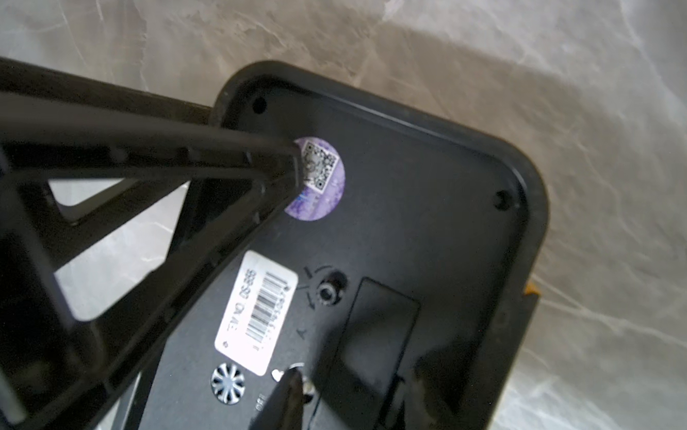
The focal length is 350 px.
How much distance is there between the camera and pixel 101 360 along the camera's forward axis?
0.070 m

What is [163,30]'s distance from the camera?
0.158m

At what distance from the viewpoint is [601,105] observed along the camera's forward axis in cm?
11.4

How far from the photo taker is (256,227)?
0.312 feet

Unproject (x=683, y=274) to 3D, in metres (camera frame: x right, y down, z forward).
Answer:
(0.110, 0.018, 0.111)

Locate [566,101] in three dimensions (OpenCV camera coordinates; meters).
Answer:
(0.077, -0.037, 0.116)

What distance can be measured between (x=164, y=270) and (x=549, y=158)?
12.3 centimetres

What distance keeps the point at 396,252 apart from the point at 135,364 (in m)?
0.065

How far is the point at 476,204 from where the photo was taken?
0.300ft

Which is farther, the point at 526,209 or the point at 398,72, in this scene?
the point at 398,72

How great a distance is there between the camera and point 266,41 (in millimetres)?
145

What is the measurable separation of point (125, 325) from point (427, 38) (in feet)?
0.411

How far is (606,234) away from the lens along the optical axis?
0.116 meters

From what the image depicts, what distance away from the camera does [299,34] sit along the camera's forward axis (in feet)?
0.461

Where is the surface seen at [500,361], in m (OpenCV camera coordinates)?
(0.038, 0.033, 0.087)

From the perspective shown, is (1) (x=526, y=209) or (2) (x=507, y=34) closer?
(1) (x=526, y=209)

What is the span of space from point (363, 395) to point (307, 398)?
17 mm

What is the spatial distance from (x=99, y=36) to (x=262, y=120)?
12.4 centimetres

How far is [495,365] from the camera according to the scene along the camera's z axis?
87mm

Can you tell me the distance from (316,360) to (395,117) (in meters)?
0.069

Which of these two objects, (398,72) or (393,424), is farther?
(398,72)
